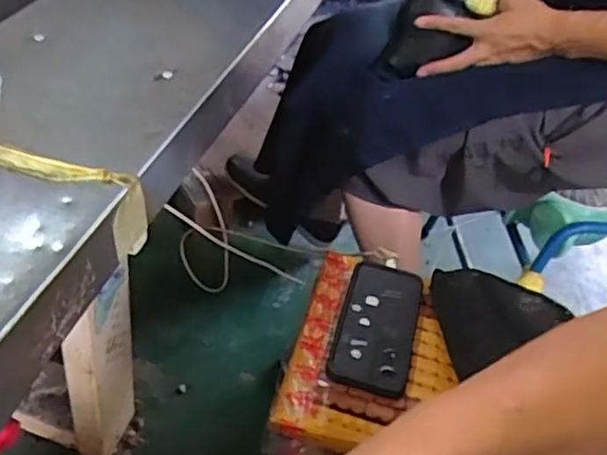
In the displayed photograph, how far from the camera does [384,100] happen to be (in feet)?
3.158

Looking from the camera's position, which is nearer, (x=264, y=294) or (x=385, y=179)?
(x=385, y=179)

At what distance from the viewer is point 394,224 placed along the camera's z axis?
5.004 feet

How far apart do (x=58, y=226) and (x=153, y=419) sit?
0.766m

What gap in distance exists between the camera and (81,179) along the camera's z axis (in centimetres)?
45.4

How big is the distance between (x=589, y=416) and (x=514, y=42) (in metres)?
0.677

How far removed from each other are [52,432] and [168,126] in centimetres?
67.6

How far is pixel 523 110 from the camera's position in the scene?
0.903 meters

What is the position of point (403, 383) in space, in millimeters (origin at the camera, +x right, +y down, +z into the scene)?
(99, 155, 665)

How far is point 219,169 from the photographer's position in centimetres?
160.2

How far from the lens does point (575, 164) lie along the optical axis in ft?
3.007

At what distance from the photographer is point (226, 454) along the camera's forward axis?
1.091 m

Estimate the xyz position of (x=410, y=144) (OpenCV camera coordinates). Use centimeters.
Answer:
(15.0, -11.7, 92.8)

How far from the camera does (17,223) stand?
16.39 inches

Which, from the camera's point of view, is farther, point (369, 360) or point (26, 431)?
point (26, 431)

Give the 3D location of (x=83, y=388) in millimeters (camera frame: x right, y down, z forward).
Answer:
(-295, 215, 878)

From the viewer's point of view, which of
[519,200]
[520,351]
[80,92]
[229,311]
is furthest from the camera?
[229,311]

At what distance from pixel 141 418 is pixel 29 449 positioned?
180mm

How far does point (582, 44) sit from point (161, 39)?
56.7cm

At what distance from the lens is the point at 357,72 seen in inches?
39.33

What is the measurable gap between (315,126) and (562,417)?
653 millimetres

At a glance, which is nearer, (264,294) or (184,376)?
(184,376)

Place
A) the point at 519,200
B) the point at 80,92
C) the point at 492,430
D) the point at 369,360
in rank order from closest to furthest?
1. the point at 492,430
2. the point at 80,92
3. the point at 369,360
4. the point at 519,200
